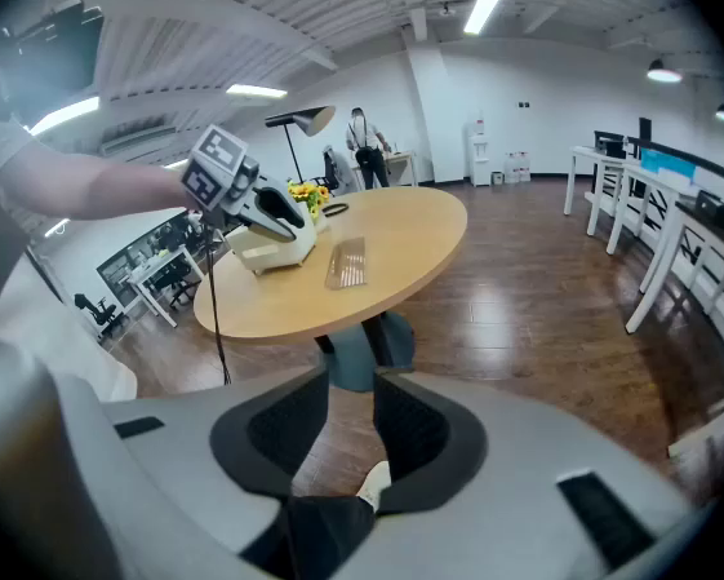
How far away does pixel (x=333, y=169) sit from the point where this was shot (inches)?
Around 126.7 in.
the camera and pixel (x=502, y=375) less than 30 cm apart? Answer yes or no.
No.
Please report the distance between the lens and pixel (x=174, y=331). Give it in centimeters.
164.3 cm from the camera.
